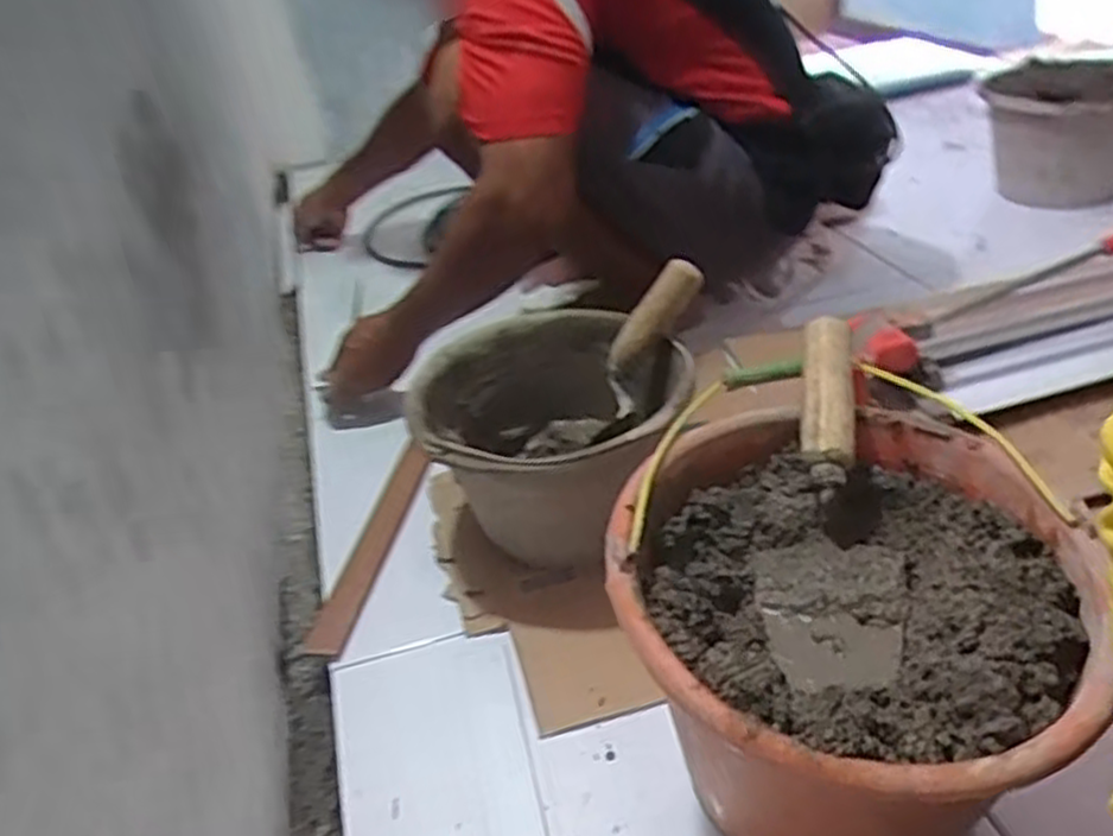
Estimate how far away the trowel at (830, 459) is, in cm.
57.8
